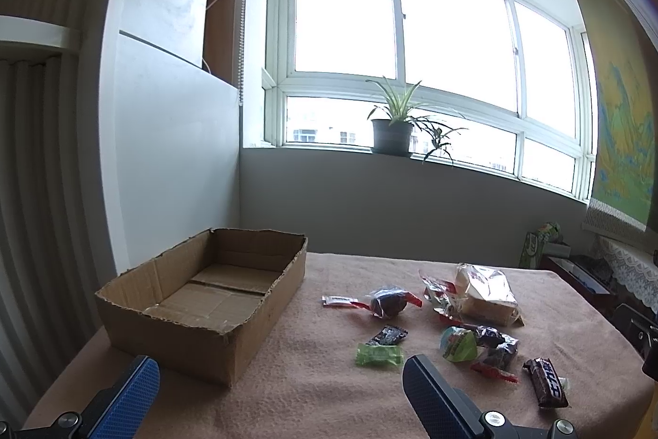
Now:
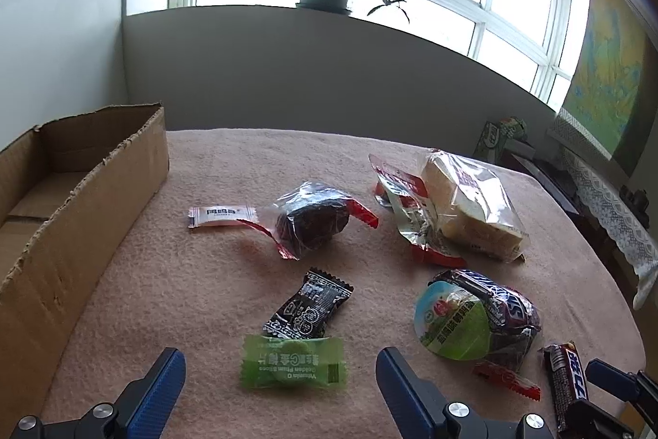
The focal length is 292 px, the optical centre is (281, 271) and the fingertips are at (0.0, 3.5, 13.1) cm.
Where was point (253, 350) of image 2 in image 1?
[362, 349]
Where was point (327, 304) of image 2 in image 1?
[395, 336]
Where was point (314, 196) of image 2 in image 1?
[389, 290]
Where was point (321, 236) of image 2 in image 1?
[392, 310]
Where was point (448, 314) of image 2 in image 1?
[455, 340]
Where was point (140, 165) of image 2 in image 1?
[297, 271]
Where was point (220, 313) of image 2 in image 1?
[344, 338]
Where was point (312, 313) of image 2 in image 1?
[388, 338]
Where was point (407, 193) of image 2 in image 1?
[440, 290]
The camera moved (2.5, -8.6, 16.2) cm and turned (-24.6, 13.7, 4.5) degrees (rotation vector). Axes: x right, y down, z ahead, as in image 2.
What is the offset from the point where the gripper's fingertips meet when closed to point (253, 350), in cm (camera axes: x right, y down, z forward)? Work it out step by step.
Same point in image 1: (362, 349)
Lens distortion: small
Corrected for the turn = (362, 349) rotated by (24.6, -13.7, -4.5) degrees = (289, 217)
Disparity in y = 217 − 350 = -133 px
Pixels from centre = 217 − 271 = -54 px
Depth = (focal length × move down − pixels from centre × move ahead) / disparity = (292 × (-8.6) − (-54) × 16.2) / (-133) = (-2511.2 − (-874.8)) / (-133) = -1636.4 / (-133) = 12.3 cm
Right of the camera = (x − centre x) × depth / focal length = (253 − 281) × 12.3 / 292 = -1.2 cm
Down from the camera = (y − centre y) × depth / focal length = (350 − 271) × 12.3 / 292 = 3.3 cm
Offset = (right, down, depth) − fingertips = (-1.2, 3.3, 12.3) − (0.0, 3.5, 13.1) = (-1.2, -0.2, -0.8) cm
If I closed now, would that point be between the fingertips? yes
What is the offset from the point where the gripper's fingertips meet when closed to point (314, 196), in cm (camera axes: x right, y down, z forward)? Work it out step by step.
Same point in image 1: (389, 290)
Lens distortion: too large to triangulate
Depth ≈ 17.8 cm
Right of the camera ≈ 2.1 cm
Down from the camera ≈ -4.7 cm
Offset = (right, down, depth) − fingertips = (2.1, -4.7, 17.8) − (0.0, 3.5, 13.1) = (2.1, -8.2, 4.7) cm
If I closed now, would that point be between the fingertips? no
